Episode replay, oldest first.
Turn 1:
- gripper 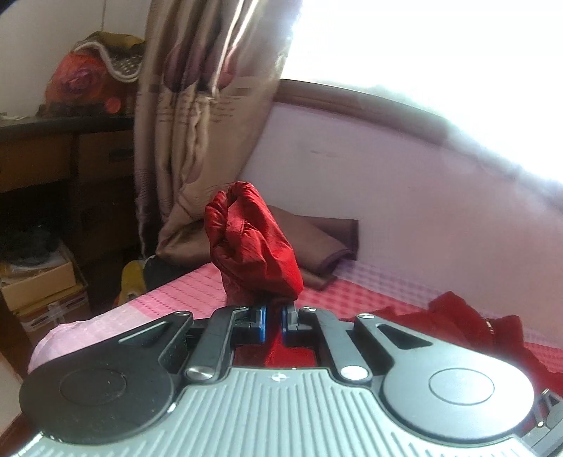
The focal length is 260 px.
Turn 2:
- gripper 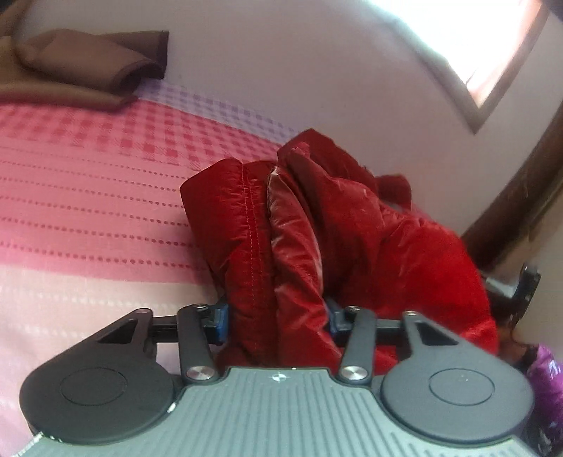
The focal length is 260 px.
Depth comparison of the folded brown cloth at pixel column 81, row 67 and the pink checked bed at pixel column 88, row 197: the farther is the folded brown cloth.
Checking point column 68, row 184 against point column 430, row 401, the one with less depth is point column 430, row 401.
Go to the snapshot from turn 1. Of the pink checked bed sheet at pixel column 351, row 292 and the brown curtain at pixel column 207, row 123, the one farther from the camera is the brown curtain.
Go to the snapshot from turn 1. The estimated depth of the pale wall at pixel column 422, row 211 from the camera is 0.524 meters.
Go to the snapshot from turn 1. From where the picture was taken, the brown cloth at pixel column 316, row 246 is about 0.518 meters away.
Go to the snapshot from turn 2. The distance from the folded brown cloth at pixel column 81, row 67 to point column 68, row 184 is 0.242 meters.
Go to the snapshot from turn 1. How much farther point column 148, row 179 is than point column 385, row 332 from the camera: 0.617 meters.
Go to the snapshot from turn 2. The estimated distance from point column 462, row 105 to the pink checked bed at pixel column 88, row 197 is 0.852 meters.
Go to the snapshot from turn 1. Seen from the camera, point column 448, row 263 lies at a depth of 0.513 meters.
